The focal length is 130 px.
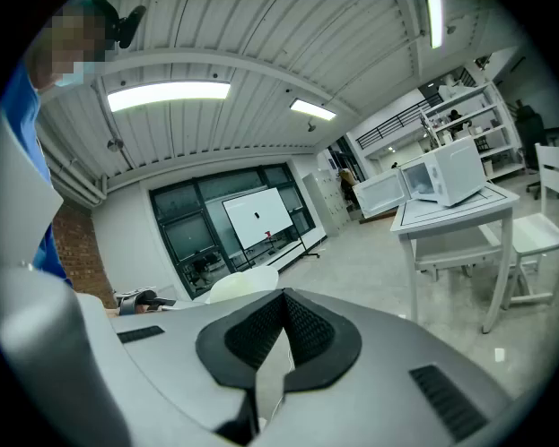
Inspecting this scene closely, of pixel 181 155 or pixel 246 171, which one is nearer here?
pixel 181 155

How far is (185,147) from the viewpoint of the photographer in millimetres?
1645

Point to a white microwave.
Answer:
[447,170]

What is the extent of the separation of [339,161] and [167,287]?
5632 millimetres

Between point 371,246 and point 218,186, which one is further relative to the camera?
point 218,186

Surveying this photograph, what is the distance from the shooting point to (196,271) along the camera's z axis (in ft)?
6.364

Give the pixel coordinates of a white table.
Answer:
[461,207]

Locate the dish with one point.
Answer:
(233, 285)

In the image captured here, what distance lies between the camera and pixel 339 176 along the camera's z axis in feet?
12.413

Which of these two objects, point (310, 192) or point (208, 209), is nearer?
point (208, 209)

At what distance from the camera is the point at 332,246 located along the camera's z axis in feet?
8.301

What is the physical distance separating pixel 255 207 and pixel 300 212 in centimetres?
158.5

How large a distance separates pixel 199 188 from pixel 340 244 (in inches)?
112.53

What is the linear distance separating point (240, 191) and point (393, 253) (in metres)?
2.788

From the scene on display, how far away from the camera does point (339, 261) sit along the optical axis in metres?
1.817

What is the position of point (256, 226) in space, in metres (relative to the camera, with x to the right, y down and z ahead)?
(-0.357, 0.041, 2.044)

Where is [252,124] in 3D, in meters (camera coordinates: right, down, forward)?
(-0.445, -1.602, 1.890)

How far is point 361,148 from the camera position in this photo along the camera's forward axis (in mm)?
4623

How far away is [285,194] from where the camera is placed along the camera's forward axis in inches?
128.20

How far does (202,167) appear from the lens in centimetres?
208.1
